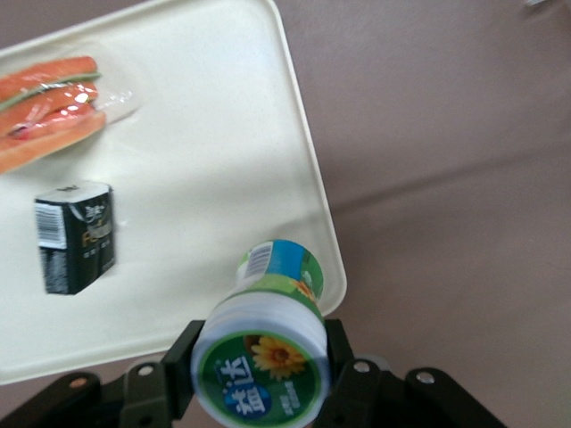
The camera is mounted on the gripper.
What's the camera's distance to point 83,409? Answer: Somewhere near 93 mm.
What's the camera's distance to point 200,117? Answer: Somewhere near 259 mm.
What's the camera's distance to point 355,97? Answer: Somewhere near 254 mm.
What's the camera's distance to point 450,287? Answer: Somewhere near 300 mm.
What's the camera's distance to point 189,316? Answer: Somewhere near 314 mm.
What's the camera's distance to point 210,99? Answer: Somewhere near 255 mm.
